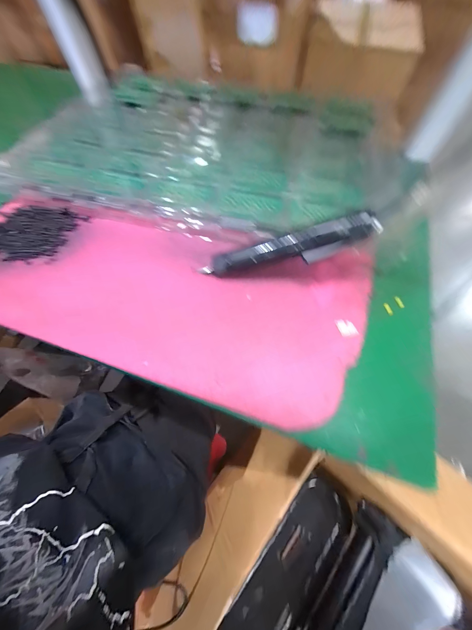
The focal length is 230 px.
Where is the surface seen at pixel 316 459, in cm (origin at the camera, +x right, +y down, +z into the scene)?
(15.1, 27.1, 42.5)

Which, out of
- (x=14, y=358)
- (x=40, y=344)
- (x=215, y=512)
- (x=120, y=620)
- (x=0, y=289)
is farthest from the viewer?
(x=40, y=344)

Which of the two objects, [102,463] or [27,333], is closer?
[27,333]

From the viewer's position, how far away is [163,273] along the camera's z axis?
33.8 centimetres

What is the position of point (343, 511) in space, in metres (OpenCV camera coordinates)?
(0.279, 0.510, 0.588)

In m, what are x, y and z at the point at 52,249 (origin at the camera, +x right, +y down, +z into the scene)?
(-0.289, -0.103, 0.356)

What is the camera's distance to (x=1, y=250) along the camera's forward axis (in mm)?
356

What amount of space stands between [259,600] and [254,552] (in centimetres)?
36.3

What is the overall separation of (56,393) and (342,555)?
98.3 cm

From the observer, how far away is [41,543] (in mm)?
226

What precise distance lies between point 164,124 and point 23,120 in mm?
612

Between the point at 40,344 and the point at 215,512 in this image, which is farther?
the point at 40,344

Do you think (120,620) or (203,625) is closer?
(120,620)

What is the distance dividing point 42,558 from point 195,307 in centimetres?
29.3

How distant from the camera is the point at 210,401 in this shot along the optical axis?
25.3 cm

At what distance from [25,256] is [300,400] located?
1.454ft

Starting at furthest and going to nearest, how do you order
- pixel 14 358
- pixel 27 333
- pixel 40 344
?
pixel 40 344, pixel 14 358, pixel 27 333

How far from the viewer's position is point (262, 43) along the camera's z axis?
32.18 inches

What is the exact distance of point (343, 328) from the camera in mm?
282

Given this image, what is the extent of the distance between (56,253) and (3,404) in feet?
3.176

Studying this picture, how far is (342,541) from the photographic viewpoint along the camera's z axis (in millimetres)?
555

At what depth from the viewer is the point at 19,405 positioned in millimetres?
755

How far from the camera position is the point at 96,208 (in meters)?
0.383
